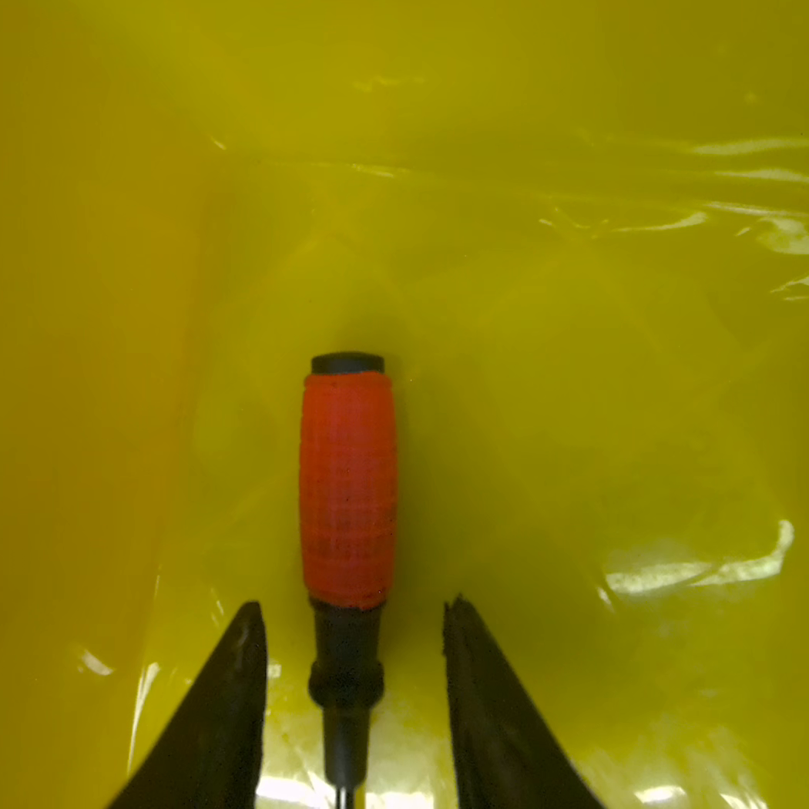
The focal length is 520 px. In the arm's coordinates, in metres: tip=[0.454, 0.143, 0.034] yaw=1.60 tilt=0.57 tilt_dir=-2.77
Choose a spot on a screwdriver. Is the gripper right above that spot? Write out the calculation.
Screwdriver: at (350, 448)
Going straight down, the gripper lands at: (351, 626)
Error right in the image ≈ 0.000 m
Error up in the image ≈ 0.031 m
Image right, in the arm's axes = (cos(yaw), sin(yaw)) = (cos(1.60), sin(1.60)) = (-0.029, 1.000)
Image up, in the arm's axes = (-sin(yaw), cos(yaw)) = (-1.000, -0.029)
Move = error right × image right + error up × image up = 0.000 × (-0.029, 1.000) + 0.031 × (-1.000, -0.029) = (-0.031, -0.001) m
Target = tip + move = (0.454, 0.143) + (-0.031, -0.001) = (0.423, 0.142) m
Distance to move = √((-0.031)² + (-0.001)²) = 0.031 m
Lined up (within 0.02 m)? 0.031 ≥ 0.02, so no
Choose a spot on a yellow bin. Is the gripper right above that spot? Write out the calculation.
Yellow bin: at (766, 483)
Going straight down, the gripper lands at: (351, 626)
Error right in the image ≈ 0.076 m
Error up in the image ≈ 0.025 m
Image right, in the arm's axes = (cos(yaw), sin(yaw)) = (cos(1.60), sin(1.60)) = (-0.029, 1.000)
Image up, in the arm's axes = (-sin(yaw), cos(yaw)) = (-1.000, -0.029)
Move = error right × image right + error up × image up = 0.076 × (-0.029, 1.000) + 0.025 × (-1.000, -0.029) = (-0.027, 0.075) m
Target = tip + move = (0.454, 0.143) + (-0.027, 0.075) = (0.427, 0.218) m
Distance to move = √((-0.027)² + 0.075²) = 0.080 m
Lined up (within 0.02 m)? 0.080 ≥ 0.02, so no
